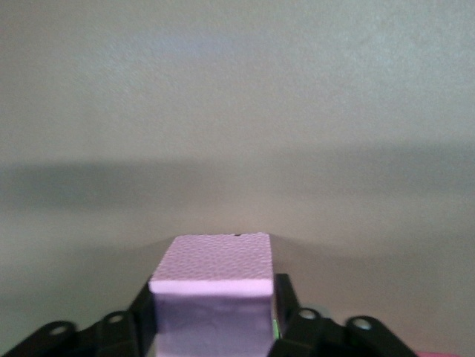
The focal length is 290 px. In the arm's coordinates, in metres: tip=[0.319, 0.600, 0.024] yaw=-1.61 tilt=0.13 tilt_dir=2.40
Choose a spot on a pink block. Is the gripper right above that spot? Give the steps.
Pink block: pixel (211, 286)
Where the gripper would land: (220, 284)
Error right in the image ≈ 0.001 m
Error up in the image ≈ 0.019 m
Image right, in the arm's axes = (cos(yaw), sin(yaw)) = (cos(-1.61), sin(-1.61)) = (-0.039, -0.999)
Image up, in the arm's axes = (-sin(yaw), cos(yaw)) = (0.999, -0.039)
Move = error right × image right + error up × image up = 0.001 × (-0.039, -0.999) + 0.019 × (0.999, -0.039) = (0.019, -0.002) m
New position = tip + move = (0.319, 0.600) + (0.019, -0.002) = (0.338, 0.598) m
Length of the move = √(0.019² + (-0.002)²) = 0.019 m
Lined up (within 0.02 m)? 0.019 < 0.02, so yes
